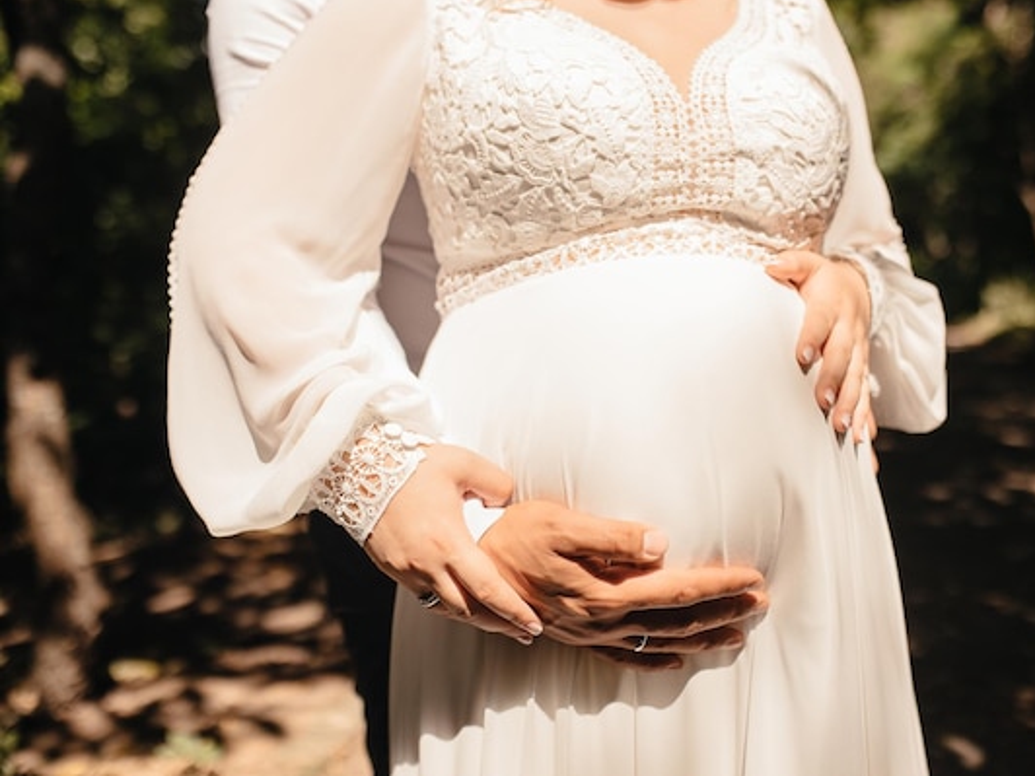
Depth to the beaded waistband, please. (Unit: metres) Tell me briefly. About 1.20m from the camera.
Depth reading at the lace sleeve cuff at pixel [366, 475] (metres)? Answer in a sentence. I'd estimate 1.14m.
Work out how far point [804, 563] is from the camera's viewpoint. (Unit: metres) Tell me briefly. 1.21m.
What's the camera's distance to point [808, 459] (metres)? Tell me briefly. Looks like 1.22m.
